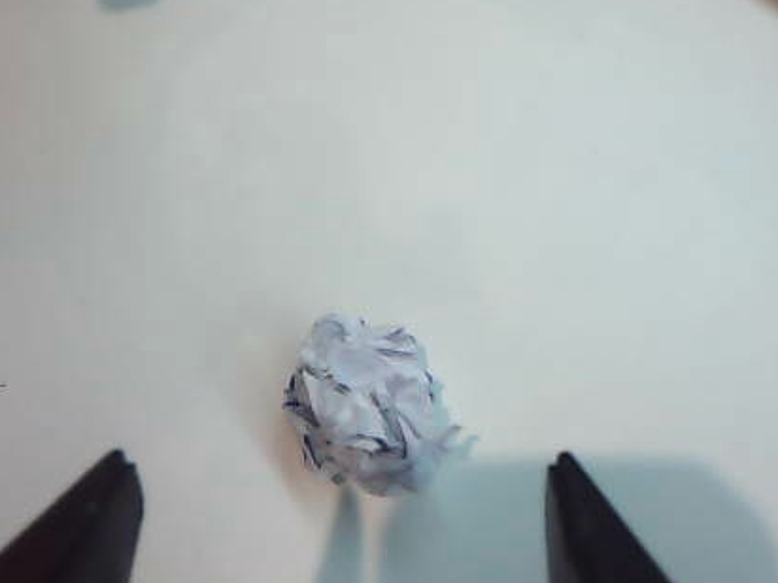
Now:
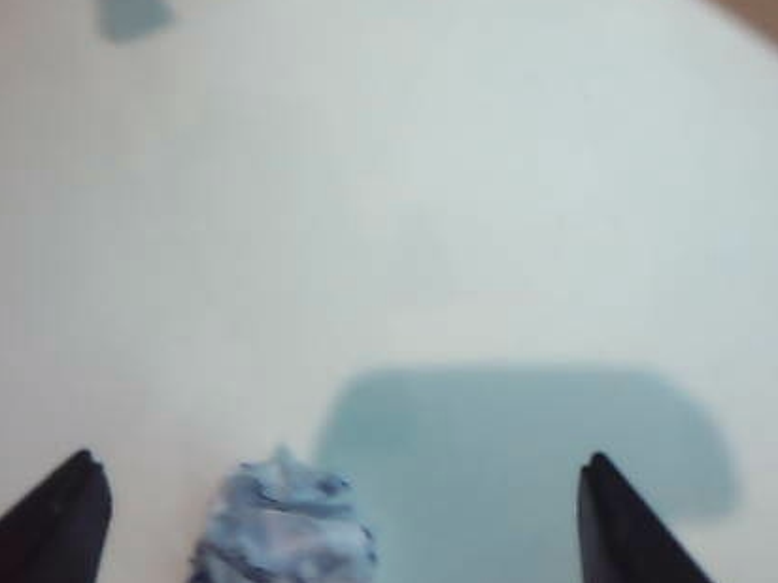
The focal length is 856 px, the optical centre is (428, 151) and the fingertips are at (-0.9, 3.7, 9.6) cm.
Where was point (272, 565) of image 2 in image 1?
[351, 384]
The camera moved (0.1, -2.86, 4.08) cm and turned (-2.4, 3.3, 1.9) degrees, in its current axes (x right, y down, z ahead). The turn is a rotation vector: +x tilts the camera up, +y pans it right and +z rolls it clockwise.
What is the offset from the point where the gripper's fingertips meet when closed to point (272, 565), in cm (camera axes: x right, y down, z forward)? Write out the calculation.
Same point in image 1: (351, 384)
Lens distortion: small
With the camera's turn undone = (351, 384) rotated by (2.4, -3.3, -1.9) degrees = (309, 351)
Parallax in y = 351 - 565 = -214 px
Pixels from centre = 351 - 151 = 200 px
Depth = (focal length * move down - pixels from centre * move ahead) / parallax = (856 * (-2.86) - 200 * 4.08) / (-214) = (-2448.16 - 816) / (-214) = -3264.16 / (-214) = 15.3 cm
Right of the camera = (x - centre x) * depth / focal length = (272 - 428) * 15.3 / 856 = -2.8 cm
Down from the camera = (y - centre y) * depth / focal length = (565 - 151) * 15.3 / 856 = 7.4 cm
Offset = (right, down, depth) - fingertips = (-2.8, 7.4, 15.3) - (-0.9, 3.7, 9.6) = (-1.9, 3.7, 5.7) cm
Between the fingers? no
